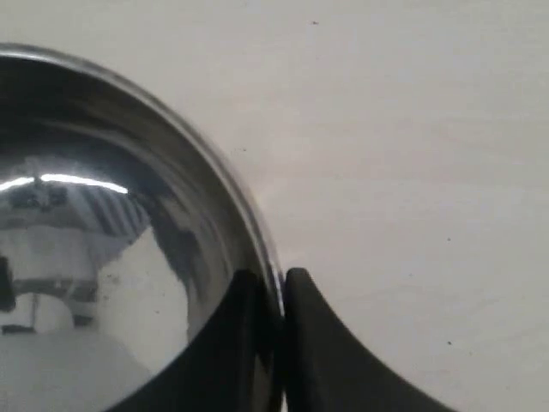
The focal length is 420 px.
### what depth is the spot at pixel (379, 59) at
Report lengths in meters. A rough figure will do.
0.15 m

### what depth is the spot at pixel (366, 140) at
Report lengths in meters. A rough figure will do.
0.15 m

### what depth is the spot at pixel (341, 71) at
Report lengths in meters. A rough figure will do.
0.15 m

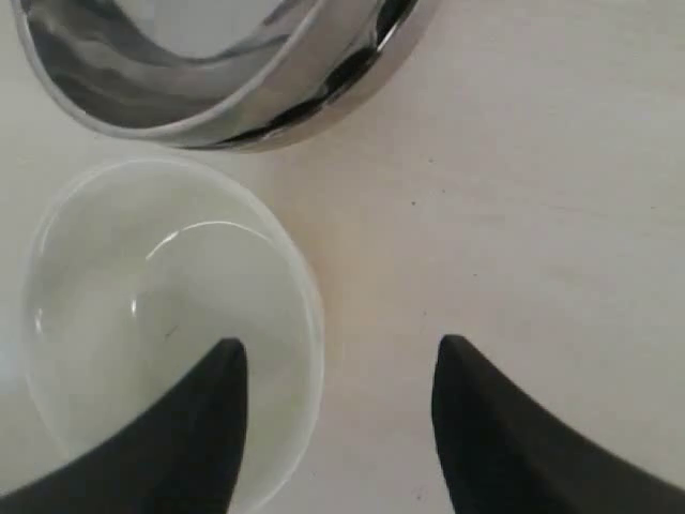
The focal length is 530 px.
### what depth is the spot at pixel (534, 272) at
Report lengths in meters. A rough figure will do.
0.19 m

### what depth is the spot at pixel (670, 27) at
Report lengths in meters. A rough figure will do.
0.17 m

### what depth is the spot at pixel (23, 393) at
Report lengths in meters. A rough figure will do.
0.29 m

